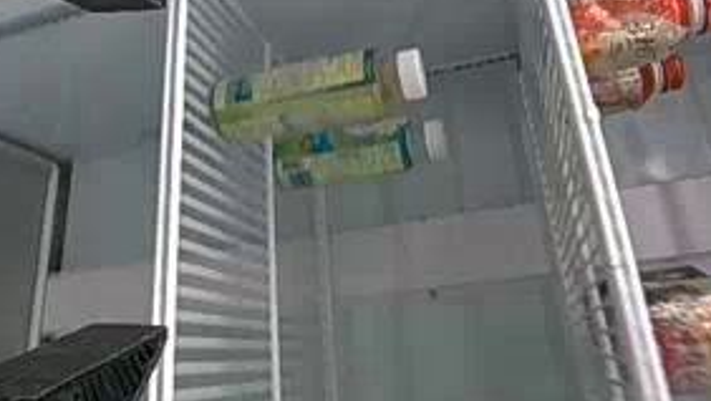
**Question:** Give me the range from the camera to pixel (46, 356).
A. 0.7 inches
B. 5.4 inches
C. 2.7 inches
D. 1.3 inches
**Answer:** B.

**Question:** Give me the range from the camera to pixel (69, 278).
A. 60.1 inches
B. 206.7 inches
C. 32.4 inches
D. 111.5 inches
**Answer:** C.

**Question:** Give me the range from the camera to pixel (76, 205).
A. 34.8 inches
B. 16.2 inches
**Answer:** A.

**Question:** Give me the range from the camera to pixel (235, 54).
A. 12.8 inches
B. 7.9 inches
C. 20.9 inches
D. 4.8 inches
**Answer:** C.

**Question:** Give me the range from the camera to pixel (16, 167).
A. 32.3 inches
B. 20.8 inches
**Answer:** A.

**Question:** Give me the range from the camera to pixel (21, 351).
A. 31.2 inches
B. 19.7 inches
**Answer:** A.

